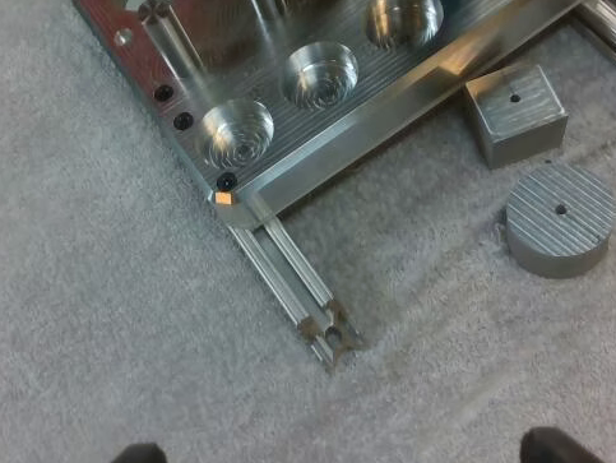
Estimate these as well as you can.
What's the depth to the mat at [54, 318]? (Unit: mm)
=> 438
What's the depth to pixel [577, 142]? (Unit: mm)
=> 414
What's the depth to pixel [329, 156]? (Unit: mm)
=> 396
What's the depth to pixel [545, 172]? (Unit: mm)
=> 381
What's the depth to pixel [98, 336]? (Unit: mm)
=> 428
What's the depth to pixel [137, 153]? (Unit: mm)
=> 472
